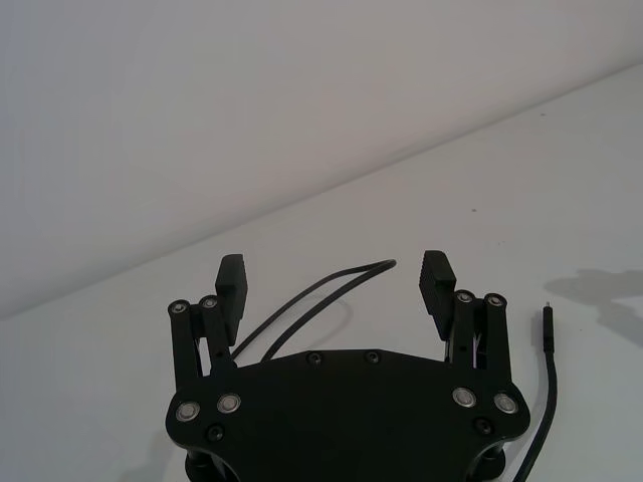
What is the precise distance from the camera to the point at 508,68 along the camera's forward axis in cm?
61.7

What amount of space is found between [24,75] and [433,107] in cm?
50.8

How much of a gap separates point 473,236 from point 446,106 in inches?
10.68

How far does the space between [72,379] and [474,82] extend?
2.138 ft

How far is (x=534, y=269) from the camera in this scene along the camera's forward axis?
371mm

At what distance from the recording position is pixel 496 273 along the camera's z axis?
0.38m

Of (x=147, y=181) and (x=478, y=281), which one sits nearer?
(x=478, y=281)

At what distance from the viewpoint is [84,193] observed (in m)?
0.45

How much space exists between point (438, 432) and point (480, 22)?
1.995 ft

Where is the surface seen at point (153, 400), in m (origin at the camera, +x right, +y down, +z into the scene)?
(-0.152, 0.143, 0.357)

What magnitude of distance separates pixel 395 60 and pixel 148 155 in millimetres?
342

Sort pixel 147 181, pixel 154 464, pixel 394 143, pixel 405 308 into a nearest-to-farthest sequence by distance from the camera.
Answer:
pixel 154 464
pixel 405 308
pixel 147 181
pixel 394 143

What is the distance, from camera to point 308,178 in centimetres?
56.5

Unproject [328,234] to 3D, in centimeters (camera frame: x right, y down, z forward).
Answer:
(0.9, -1.0, 48.5)

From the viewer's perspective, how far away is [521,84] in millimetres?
641

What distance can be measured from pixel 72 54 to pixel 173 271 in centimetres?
25.6

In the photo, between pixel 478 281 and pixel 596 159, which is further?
pixel 596 159

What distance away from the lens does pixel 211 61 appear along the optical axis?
0.45 m

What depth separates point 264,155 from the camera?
20.63 inches

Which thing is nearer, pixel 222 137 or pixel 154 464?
pixel 154 464

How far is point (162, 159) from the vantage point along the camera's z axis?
1.543 ft

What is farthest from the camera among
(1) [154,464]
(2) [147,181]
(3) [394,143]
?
(3) [394,143]

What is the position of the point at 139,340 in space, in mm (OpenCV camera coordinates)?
(-191, 104, 414)
